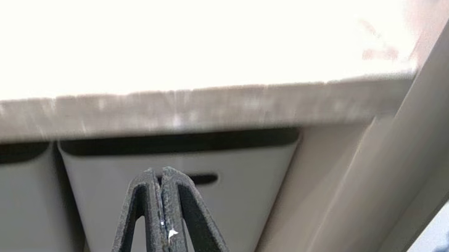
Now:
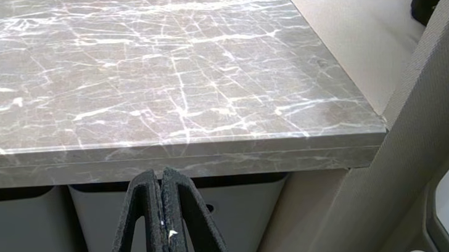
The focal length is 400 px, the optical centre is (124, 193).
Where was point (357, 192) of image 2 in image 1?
[379, 149]
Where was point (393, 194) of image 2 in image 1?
[419, 151]
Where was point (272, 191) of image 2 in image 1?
[283, 156]
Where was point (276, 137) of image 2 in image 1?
[291, 84]
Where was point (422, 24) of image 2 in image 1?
out of view
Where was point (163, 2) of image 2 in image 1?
out of view
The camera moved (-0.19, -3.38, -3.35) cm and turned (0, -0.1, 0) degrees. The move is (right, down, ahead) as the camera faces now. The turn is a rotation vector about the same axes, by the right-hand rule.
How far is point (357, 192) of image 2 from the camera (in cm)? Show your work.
In image 1: (379, 149)
Lens distortion: small
Corrected for the turn = (379, 149) rotated by (0, 0.1, 0) degrees = (380, 149)
Shift in y = 149 − 192 = -43 px
Pixels from centre = 149 − 193 = -44 px
Depth = (focal length × move down − pixels from centre × move ahead) / shift = (400 × (-3.38) − (-44) × (-3.35)) / (-43) = (-1352 − 147.4) / (-43) = -1499.4 / (-43) = 34.9 cm
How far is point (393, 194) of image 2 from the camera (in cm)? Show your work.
In image 1: (419, 151)
Lens distortion: too large to triangulate
Estimated depth ≈ 34.1 cm
